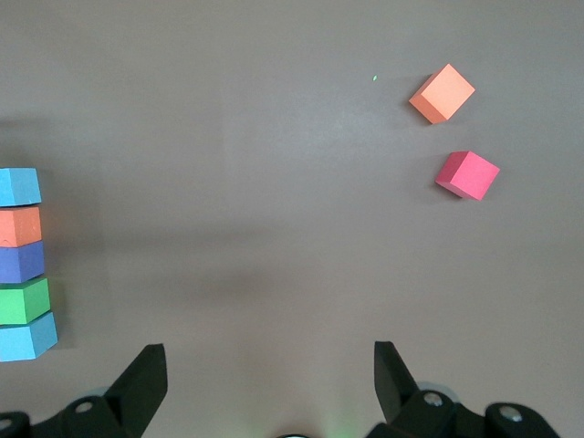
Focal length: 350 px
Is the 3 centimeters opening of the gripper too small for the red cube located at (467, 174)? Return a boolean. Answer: True
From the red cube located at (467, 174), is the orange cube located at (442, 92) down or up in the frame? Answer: Up
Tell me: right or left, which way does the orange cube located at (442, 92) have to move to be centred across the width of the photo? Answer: Left
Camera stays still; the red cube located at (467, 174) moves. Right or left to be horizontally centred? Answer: Left
